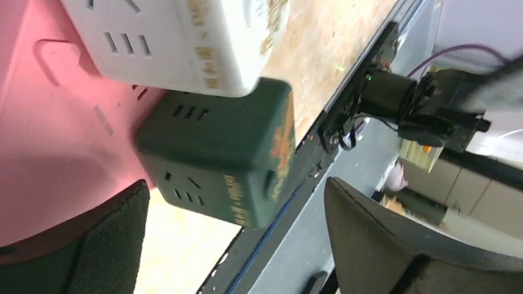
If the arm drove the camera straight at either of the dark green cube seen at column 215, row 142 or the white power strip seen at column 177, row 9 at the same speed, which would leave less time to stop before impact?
The white power strip.
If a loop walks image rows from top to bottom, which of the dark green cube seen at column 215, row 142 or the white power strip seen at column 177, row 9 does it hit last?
The dark green cube.
